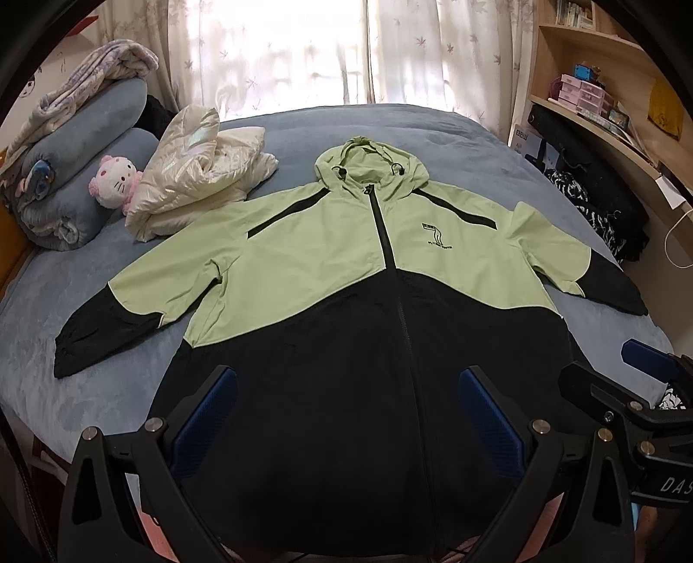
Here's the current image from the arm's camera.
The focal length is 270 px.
**Question:** Find the depth of the spot at pixel [469, 87]. [centimeters]
**Answer:** about 95.4 centimetres

**Question:** Point to the bed, then give the depth in centimeters. If it isn't there, say "None".
**Answer:** [454, 143], 74.8 centimetres

**Question:** What's the camera depth reading for the spot at pixel [569, 241], in centimeters?
**Answer:** about 43.5 centimetres

**Question:** Do you have the jacket in sight? Answer yes or no.
**Answer:** yes

